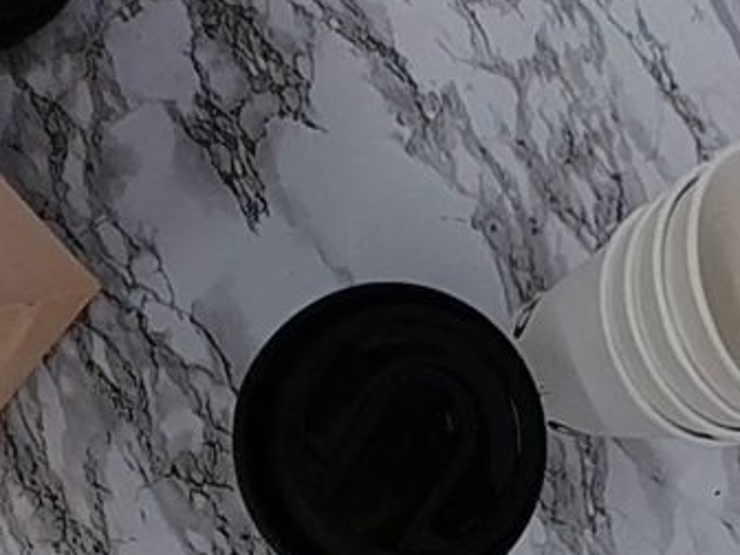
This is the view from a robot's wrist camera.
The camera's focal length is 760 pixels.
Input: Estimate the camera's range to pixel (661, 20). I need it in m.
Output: 0.420 m
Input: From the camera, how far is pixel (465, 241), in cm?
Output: 34.7 cm
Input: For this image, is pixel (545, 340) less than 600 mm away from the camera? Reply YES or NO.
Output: YES
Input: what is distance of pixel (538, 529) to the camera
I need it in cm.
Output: 31.9 cm
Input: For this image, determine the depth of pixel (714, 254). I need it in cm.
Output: 21.5 cm
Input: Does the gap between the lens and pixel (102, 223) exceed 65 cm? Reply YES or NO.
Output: NO
